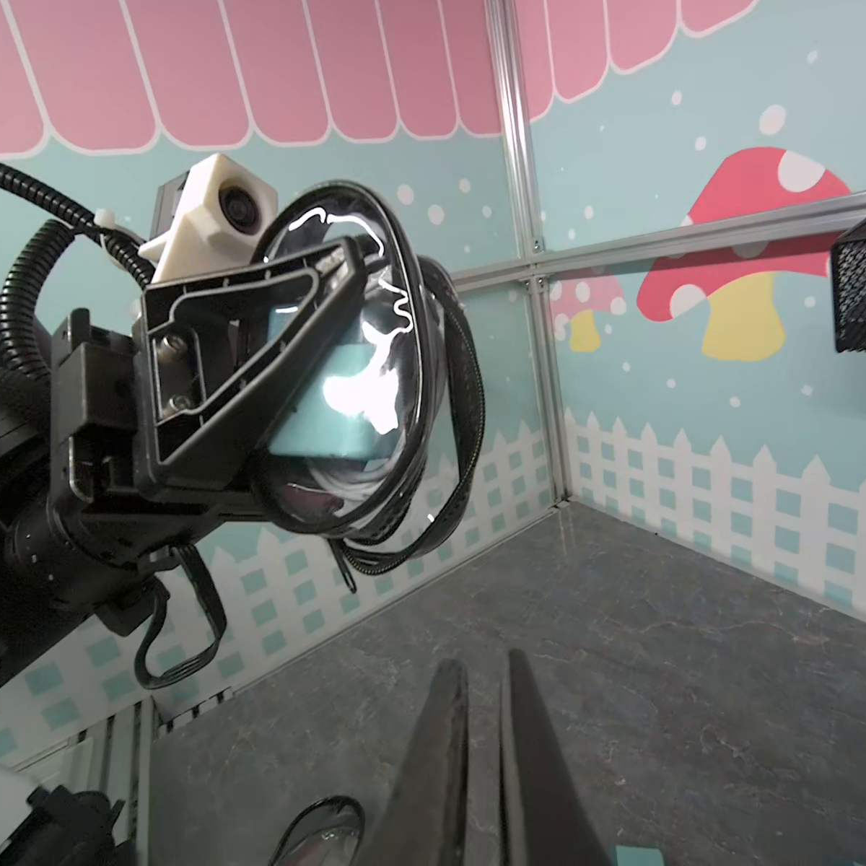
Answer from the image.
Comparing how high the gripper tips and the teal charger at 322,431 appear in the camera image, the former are lower.
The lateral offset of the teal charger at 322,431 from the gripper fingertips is 5cm to the left.
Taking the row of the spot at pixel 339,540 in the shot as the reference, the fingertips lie below it.
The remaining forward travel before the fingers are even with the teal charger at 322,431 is 7cm.
